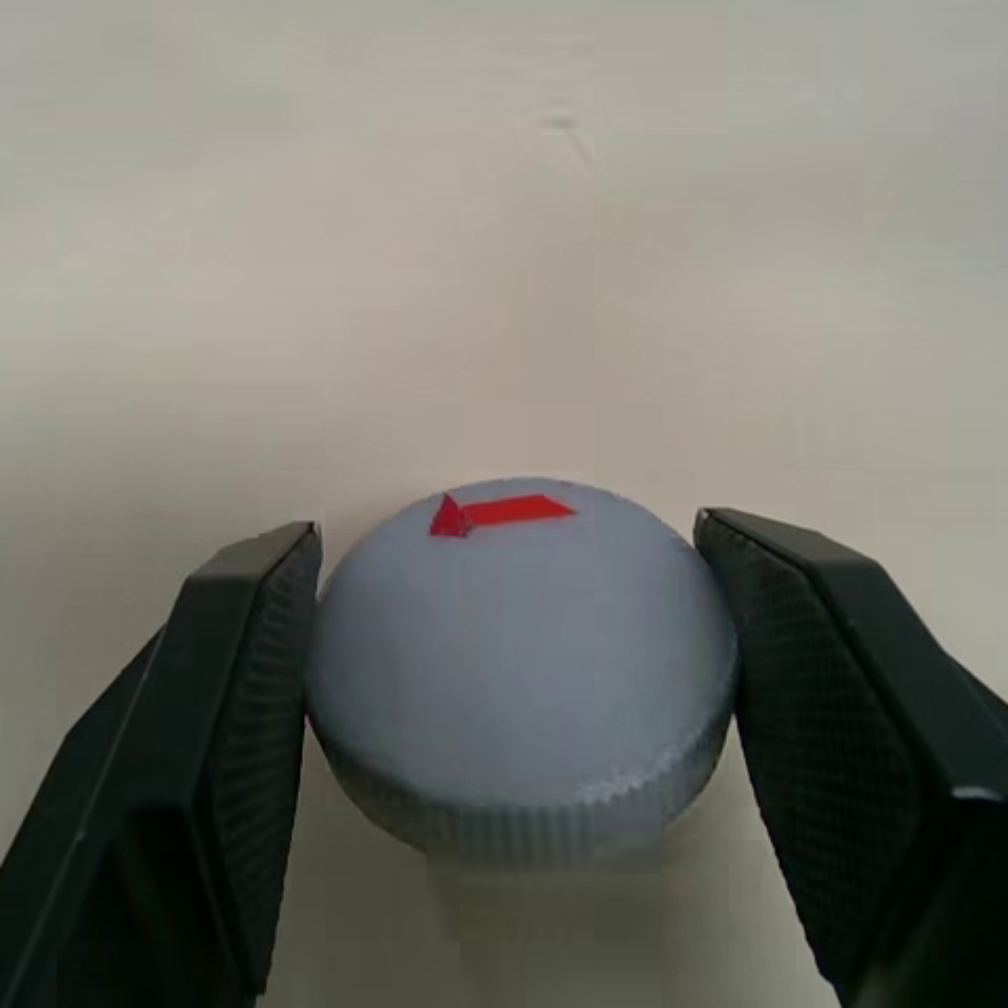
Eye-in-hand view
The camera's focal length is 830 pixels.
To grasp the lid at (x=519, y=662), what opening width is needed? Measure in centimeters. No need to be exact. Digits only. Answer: 4
